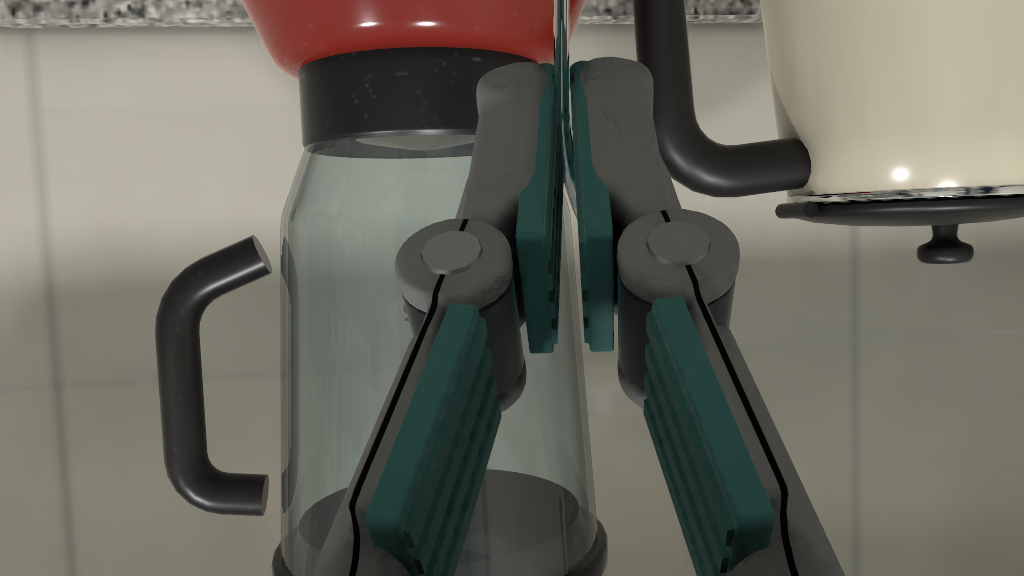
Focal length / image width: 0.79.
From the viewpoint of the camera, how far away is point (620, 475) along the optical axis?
0.64 m

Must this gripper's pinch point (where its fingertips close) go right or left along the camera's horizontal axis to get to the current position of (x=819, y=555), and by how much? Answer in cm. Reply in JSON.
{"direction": "right", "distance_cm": 2.1}

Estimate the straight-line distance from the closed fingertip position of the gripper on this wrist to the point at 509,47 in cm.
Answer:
19.1

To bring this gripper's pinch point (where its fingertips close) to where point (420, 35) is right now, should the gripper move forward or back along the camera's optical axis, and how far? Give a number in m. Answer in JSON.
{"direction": "forward", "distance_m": 0.160}

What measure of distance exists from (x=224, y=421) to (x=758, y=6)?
1.631ft

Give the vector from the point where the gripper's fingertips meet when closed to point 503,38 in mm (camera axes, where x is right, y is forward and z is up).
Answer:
(-12, 171, 74)

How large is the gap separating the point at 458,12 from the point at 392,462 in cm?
23.9

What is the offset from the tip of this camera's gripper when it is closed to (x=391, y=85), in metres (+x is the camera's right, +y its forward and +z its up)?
(-0.054, 0.168, 0.056)

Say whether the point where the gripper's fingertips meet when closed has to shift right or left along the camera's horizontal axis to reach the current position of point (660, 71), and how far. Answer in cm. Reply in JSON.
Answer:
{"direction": "right", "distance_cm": 5.5}

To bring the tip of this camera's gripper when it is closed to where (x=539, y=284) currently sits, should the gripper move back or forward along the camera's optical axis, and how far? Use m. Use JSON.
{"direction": "back", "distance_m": 0.023}

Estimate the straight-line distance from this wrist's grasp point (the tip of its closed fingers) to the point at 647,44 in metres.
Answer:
0.24

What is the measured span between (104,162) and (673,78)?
41.8 cm

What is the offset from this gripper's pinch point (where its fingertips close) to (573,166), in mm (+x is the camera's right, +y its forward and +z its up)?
(2, 14, 3)

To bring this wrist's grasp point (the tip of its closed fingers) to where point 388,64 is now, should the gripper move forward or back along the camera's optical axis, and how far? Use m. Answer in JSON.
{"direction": "forward", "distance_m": 0.168}

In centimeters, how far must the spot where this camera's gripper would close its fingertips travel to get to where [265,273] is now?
24.1

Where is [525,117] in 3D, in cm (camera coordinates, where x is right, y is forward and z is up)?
(0.2, 12.4, 2.6)

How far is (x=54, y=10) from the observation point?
1.787 ft

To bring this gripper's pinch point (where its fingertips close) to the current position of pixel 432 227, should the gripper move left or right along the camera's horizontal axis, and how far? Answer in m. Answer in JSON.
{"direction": "left", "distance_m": 0.019}

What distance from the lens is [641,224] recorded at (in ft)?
0.34

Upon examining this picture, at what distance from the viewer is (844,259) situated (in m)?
0.65
